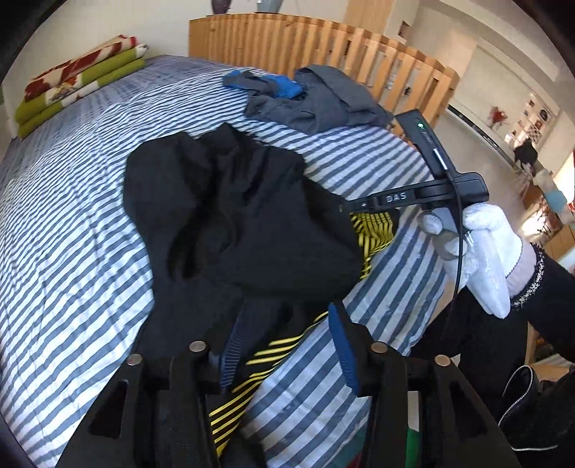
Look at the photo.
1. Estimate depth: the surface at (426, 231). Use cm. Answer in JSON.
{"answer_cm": 21.0}
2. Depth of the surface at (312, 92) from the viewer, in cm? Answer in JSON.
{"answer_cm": 41.5}
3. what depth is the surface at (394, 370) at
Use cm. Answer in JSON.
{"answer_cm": 6.1}
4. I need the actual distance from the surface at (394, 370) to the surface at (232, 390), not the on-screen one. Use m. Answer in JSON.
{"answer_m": 0.149}
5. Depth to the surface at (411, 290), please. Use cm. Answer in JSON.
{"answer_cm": 25.1}
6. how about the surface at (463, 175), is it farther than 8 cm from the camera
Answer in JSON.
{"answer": true}
